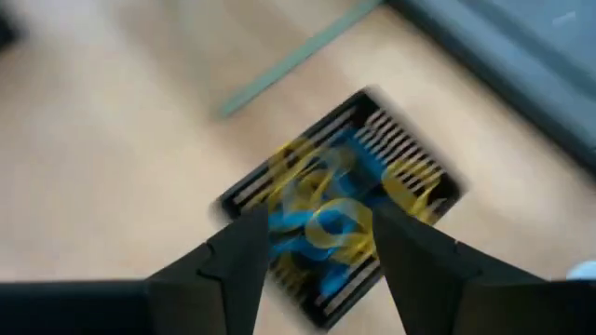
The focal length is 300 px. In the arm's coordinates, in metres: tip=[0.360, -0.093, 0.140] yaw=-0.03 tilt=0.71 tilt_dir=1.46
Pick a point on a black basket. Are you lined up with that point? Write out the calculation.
Black basket: pixel (358, 122)
Spot straight below the gripper: (300, 246)
Gap right in the picture ~ 0.050 m
Gap up in the picture ~ 0.104 m
Picture right, in the arm's axes = (cos(yaw), sin(yaw)) = (cos(-0.03), sin(-0.03)) = (1.000, -0.030)
Picture up, in the arm's axes = (-sin(yaw), cos(yaw)) = (0.030, 1.000)
Move = gap right * picture right + gap up * picture up = 0.050 * (1.000, -0.030) + 0.104 * (0.030, 1.000) = (0.053, 0.102) m
New position = tip + move = (0.360, -0.093) + (0.053, 0.102) = (0.413, 0.009) m
Distance to move = sqrt(0.053**2 + 0.102**2) = 0.115 m
Lined up (within 0.02 m)? 0.115 >= 0.02, so no
